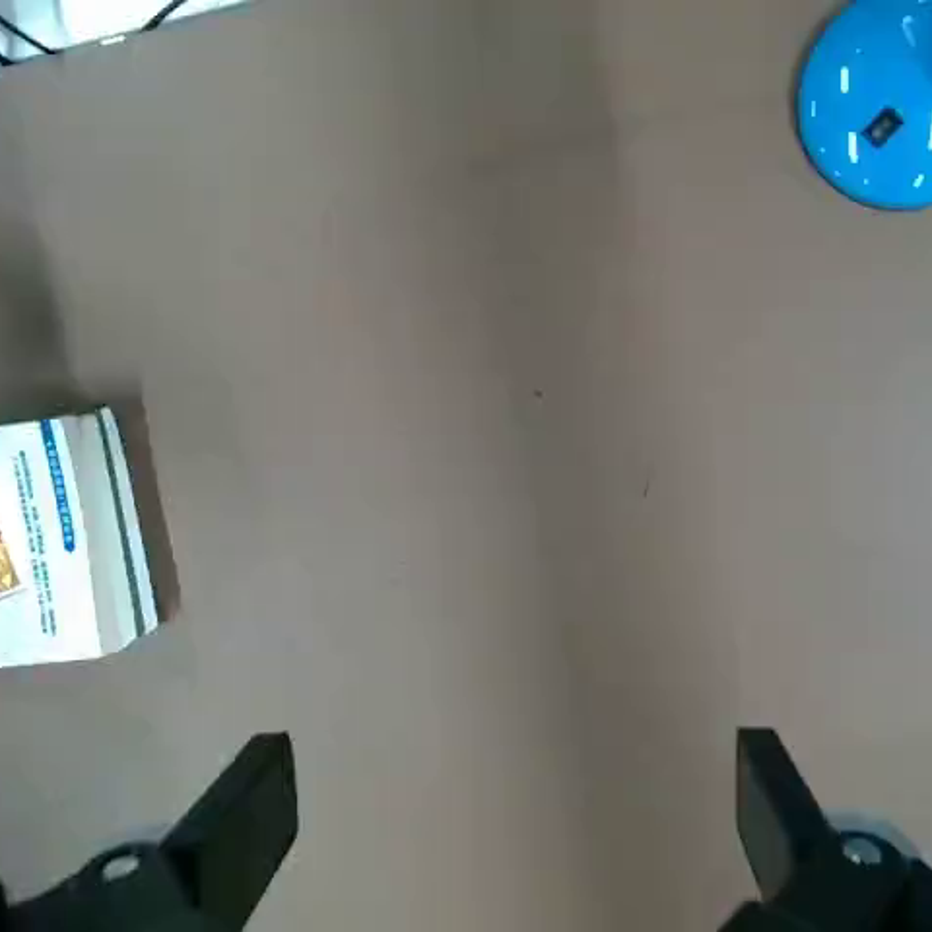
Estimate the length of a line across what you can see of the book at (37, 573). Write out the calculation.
Real size: about 16.6 cm
Opposite edges: (14, 424), (52, 662)
Apparent size = sqrt((52 - 14)^2 + (662 - 424)^2) = 241 px
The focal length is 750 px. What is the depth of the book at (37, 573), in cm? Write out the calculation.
Distance = focal length * real size / apparent size = 750 * 16.6 / 241 = 51.7 cm
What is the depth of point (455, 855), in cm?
57.6
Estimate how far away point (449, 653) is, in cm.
55.8
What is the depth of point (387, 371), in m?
0.537
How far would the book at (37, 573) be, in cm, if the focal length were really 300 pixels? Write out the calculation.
Distance = focal length * real size / apparent size = 300 * 16.6 / 241 = 20.7 cm
